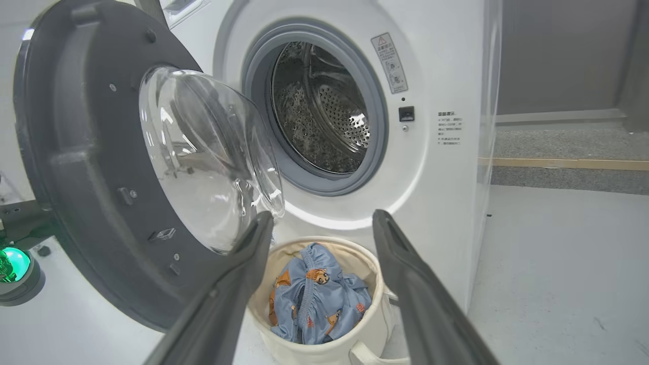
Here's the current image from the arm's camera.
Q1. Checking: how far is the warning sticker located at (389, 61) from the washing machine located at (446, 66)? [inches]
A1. Somewhere around 3.3 inches.

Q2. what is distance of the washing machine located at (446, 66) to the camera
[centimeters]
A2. 30.9 centimeters from the camera.

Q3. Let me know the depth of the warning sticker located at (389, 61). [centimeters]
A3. Roughly 35.8 centimeters.

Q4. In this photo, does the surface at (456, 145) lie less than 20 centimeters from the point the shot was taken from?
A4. No.

